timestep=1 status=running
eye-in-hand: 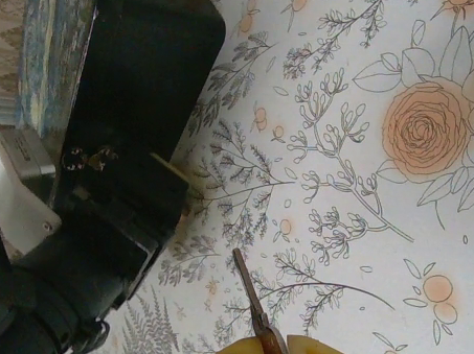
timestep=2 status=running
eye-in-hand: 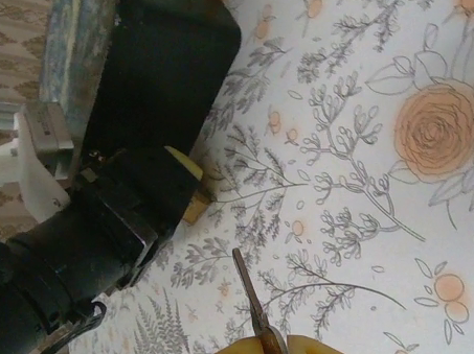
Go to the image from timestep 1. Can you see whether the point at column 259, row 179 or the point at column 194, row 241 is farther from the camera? the point at column 194, row 241
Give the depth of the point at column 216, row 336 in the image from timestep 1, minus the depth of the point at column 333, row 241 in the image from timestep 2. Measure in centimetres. 8.4 cm
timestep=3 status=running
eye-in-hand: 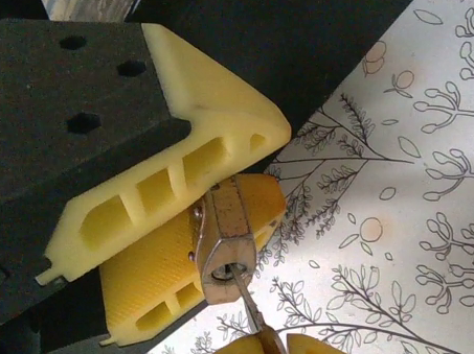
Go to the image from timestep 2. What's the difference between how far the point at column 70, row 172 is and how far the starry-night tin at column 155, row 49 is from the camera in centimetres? 4.2 cm
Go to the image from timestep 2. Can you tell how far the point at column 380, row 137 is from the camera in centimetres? 19.0 cm
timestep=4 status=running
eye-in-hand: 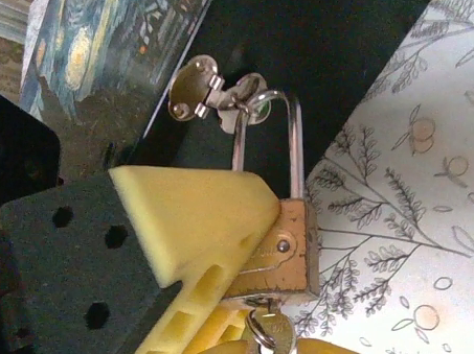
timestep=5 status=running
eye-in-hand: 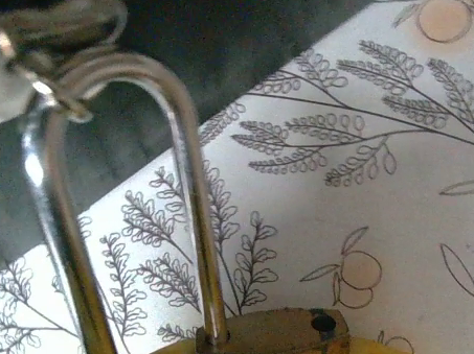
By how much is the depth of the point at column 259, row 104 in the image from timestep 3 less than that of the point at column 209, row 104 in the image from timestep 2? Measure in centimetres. 22.0 cm
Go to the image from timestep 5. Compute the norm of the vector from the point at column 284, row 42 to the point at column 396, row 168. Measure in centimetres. 4.0 cm
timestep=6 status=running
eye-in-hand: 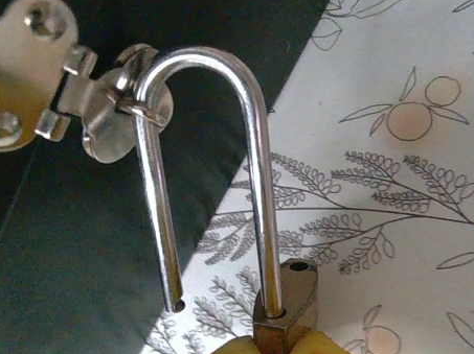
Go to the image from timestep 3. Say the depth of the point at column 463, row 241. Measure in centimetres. 11.4 cm
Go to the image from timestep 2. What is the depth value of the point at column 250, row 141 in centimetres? 27.7 cm
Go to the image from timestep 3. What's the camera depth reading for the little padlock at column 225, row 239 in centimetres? 8.9 cm
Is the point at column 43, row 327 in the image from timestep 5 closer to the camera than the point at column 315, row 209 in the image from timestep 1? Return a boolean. true
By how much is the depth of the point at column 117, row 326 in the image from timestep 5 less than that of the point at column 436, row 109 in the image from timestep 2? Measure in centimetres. 6.3 cm
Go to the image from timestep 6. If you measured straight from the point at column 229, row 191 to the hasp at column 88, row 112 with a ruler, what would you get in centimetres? 6.7 cm
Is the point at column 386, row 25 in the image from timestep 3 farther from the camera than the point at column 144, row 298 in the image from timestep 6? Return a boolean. true
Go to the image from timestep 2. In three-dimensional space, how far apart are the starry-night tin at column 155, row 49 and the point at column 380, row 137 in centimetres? 14.9 cm
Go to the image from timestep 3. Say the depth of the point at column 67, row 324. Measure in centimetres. 10.3 cm
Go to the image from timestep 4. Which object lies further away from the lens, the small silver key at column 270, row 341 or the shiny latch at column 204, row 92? the shiny latch
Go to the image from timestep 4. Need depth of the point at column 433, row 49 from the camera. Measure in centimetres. 15.4 cm
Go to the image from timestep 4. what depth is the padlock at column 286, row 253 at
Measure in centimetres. 10.2 cm
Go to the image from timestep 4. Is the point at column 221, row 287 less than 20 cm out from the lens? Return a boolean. true
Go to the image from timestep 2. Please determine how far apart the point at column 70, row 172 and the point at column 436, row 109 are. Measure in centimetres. 24.4 cm
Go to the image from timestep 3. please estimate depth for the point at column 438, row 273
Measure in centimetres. 11.7 cm
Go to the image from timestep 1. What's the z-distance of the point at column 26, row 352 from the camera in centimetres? 19.5 cm
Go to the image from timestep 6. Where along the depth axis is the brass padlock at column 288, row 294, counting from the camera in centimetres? 9.3 cm
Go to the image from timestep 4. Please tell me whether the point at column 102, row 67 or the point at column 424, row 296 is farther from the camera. the point at column 102, row 67
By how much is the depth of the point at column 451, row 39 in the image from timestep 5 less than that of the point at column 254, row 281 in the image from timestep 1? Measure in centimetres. 16.7 cm
